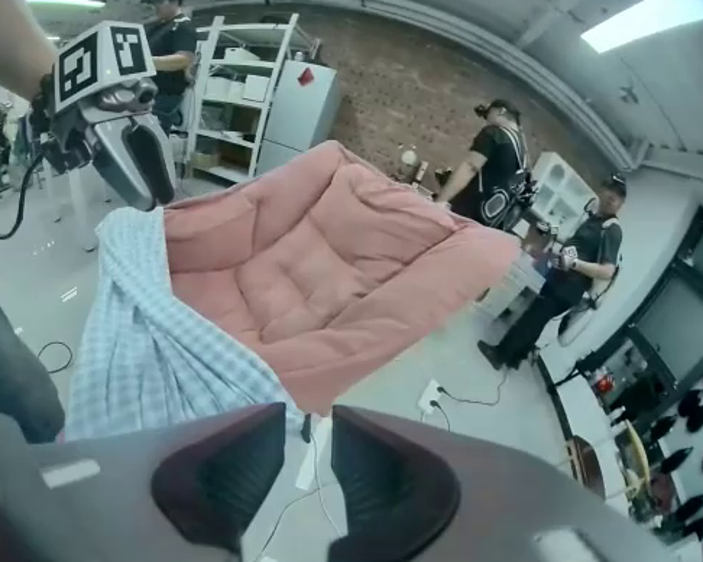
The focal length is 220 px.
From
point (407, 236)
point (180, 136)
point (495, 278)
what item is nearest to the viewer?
point (495, 278)

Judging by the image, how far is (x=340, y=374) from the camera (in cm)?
25.6

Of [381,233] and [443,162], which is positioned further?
[443,162]

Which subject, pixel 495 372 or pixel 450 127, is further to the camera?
pixel 450 127

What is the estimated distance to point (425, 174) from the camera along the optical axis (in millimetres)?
2416

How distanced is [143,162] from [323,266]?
0.436 meters

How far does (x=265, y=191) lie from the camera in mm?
585

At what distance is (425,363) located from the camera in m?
1.355

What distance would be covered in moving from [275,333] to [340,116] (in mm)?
2723

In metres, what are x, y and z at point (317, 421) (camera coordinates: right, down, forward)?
(-0.128, 0.598, 0.809)

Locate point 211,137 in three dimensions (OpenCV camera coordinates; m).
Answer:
(-1.686, -1.882, 2.149)

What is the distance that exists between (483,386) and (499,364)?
373mm

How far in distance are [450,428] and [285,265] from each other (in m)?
1.204

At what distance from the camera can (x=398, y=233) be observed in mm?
463

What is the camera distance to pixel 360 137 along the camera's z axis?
7.715ft

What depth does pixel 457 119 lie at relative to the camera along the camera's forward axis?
6.718 feet

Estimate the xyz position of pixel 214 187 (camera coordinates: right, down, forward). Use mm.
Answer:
(-1583, -1164, 2174)

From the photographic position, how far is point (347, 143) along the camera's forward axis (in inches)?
94.74

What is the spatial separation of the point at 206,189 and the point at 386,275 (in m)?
2.519

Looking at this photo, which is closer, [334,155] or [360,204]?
[360,204]

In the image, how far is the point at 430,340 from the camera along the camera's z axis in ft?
5.191

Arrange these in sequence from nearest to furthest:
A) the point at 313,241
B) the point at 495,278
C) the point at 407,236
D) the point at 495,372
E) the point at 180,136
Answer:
the point at 495,278 < the point at 407,236 < the point at 313,241 < the point at 495,372 < the point at 180,136

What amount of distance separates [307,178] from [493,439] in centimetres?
169.4
